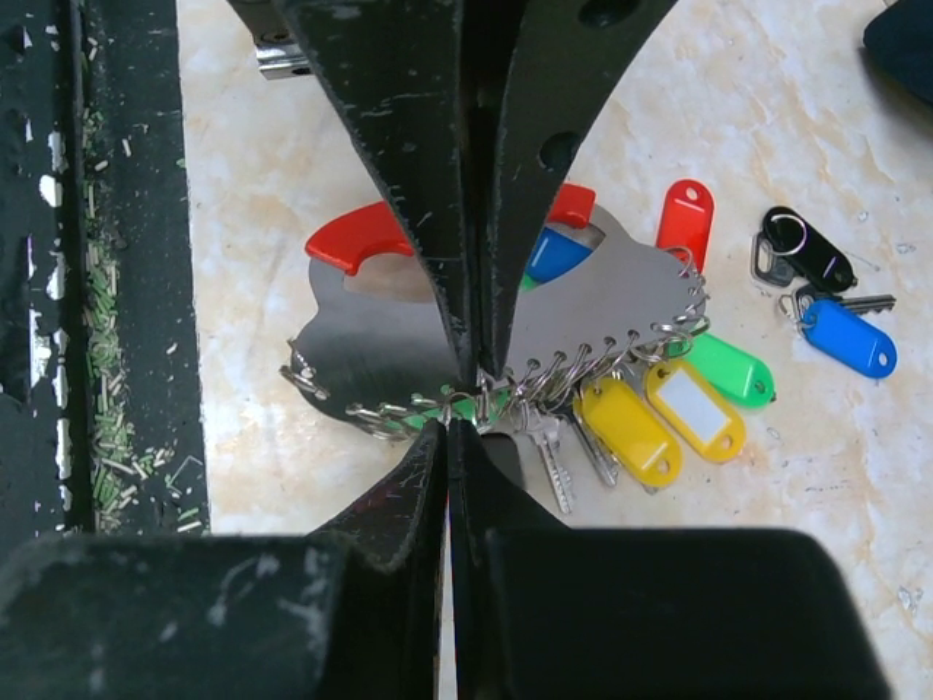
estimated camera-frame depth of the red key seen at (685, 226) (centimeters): 24.0
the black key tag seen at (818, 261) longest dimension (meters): 0.049
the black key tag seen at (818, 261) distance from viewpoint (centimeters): 24.8
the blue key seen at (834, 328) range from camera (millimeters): 242
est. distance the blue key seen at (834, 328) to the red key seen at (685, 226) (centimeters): 7.8
